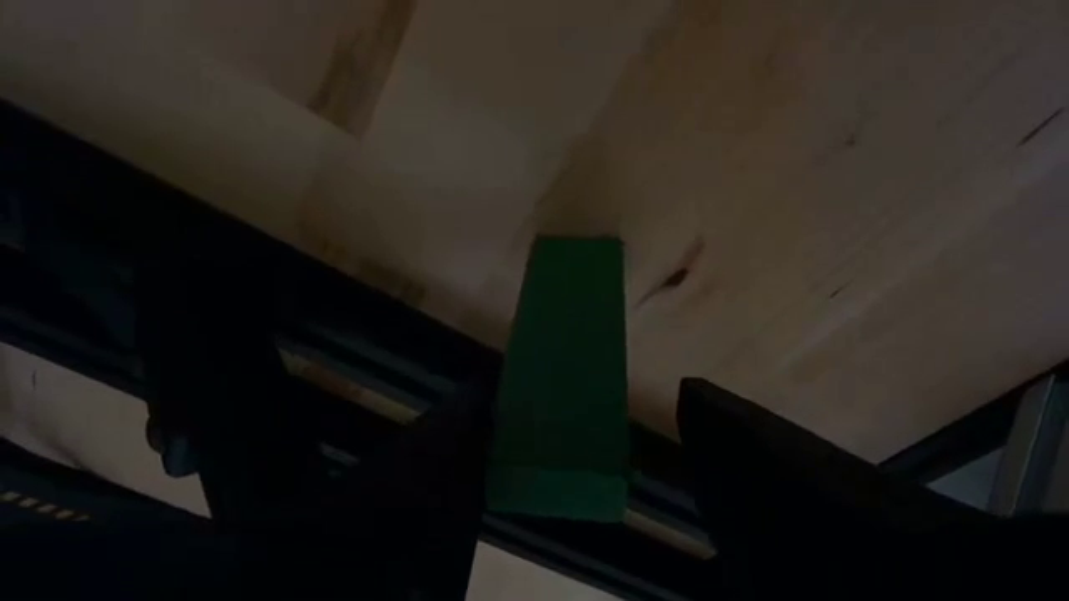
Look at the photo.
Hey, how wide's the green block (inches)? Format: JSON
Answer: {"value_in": 0.9}
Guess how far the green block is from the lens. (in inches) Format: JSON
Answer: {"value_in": 3.5}
